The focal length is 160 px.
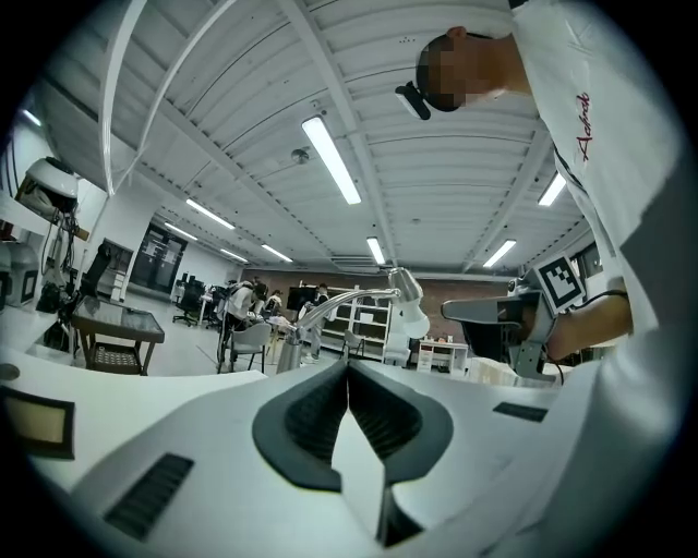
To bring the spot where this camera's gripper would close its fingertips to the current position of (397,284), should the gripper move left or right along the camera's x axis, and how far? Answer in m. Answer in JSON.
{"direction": "right", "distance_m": 0.077}

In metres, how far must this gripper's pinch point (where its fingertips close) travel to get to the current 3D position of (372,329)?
4.471

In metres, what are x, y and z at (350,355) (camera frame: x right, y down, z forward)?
(0.091, 2.037, 3.958)

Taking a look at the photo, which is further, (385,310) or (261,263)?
(261,263)

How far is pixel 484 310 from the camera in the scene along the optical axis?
0.511 feet

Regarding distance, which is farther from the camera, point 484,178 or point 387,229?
point 387,229

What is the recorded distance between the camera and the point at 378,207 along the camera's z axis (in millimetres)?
2283

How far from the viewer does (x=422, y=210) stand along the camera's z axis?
2509 millimetres

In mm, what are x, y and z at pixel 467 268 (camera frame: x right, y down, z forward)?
(3181, -204, 3791)

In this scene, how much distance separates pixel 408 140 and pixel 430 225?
5.758ft

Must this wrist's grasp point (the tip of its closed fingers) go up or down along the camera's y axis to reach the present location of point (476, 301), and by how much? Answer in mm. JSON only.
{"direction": "up", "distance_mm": 24}

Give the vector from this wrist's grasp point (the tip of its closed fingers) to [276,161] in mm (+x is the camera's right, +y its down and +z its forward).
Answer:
(-883, -1478, 1599)

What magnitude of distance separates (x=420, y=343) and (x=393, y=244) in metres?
2.591

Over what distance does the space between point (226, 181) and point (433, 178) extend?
10.989 feet

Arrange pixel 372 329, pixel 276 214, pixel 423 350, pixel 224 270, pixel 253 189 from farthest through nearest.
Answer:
pixel 224 270 > pixel 372 329 > pixel 423 350 > pixel 276 214 > pixel 253 189

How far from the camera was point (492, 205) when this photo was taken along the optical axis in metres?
1.923

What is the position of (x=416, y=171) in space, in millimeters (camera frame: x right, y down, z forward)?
(877, -1335, 1797)

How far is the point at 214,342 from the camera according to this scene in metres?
2.641

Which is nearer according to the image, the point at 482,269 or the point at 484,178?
the point at 484,178

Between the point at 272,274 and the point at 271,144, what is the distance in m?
4.976

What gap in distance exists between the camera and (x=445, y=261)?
4143 mm

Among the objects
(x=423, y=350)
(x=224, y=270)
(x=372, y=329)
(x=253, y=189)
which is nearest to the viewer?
(x=253, y=189)

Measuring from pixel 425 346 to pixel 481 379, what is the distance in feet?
10.028

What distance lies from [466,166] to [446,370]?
4.318 m

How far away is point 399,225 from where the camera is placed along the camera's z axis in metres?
3.024

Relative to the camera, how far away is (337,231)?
3706mm

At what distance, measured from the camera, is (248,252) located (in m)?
5.185
